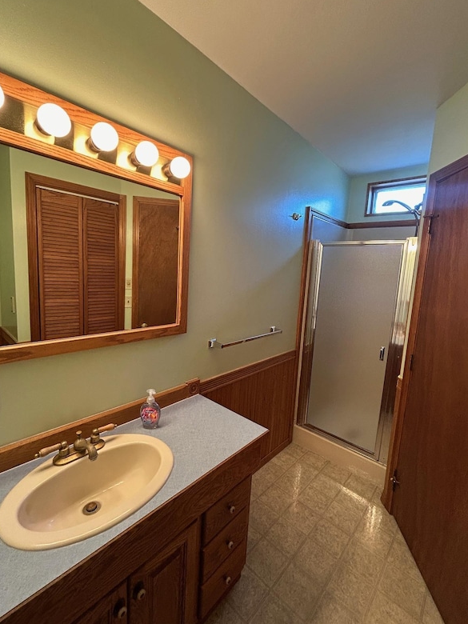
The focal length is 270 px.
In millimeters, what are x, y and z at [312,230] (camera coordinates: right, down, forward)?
(666, -702, 2305)

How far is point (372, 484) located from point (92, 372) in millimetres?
2174

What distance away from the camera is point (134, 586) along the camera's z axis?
83 centimetres

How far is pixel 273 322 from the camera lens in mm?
2103

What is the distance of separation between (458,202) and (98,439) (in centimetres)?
193

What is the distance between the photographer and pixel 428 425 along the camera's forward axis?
1459mm

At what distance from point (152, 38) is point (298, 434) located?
9.26 feet

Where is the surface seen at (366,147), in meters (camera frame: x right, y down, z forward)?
(1.04, -1.30, 2.11)

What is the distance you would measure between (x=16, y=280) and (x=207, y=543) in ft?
3.90

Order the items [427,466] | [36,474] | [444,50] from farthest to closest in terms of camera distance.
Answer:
[427,466], [444,50], [36,474]

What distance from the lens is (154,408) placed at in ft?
4.03

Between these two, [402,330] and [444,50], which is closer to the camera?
[444,50]

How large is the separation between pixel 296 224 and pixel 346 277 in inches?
24.2

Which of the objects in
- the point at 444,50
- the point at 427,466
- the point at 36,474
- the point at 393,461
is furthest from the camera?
the point at 393,461

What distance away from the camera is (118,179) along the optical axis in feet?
3.64

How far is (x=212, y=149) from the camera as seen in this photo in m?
1.43

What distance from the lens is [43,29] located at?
0.85 meters

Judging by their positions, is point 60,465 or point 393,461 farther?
point 393,461

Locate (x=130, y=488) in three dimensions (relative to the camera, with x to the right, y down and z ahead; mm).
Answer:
(-393, 669, 1066)

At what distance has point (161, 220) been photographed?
127cm

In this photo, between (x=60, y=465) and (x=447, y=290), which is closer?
(x=60, y=465)

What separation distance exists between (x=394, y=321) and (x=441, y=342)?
71 cm

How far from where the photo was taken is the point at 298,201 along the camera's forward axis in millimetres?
2098
